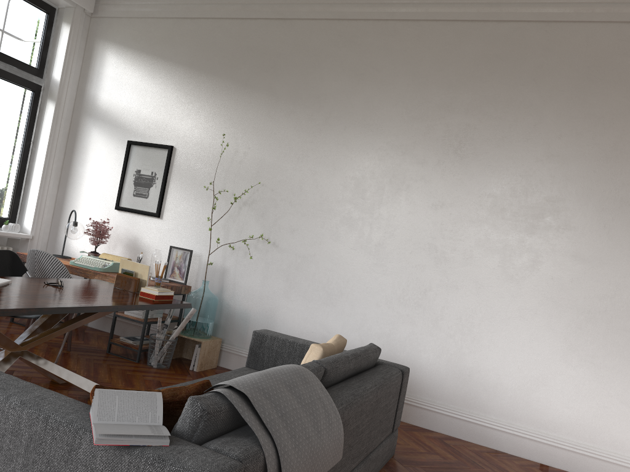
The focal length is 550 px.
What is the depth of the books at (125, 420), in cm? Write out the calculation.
Edges: (90, 416), (162, 416)
Real size ≈ 24.1 cm
Size in pixels = 162 - 90 = 72 px
Depth = focal length * real size / size in pixels = 550 * 24.1 / 72 = 184.1 cm
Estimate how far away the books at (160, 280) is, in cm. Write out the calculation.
Edges: (151, 280), (168, 279)
Real size ≈ 17.8 cm
Size in pixels = sqrt((168 - 151)^2 + (280 - 279)^2) = 17 px
Depth = focal length * real size / size in pixels = 550 * 17.8 / 17 = 575.9 cm
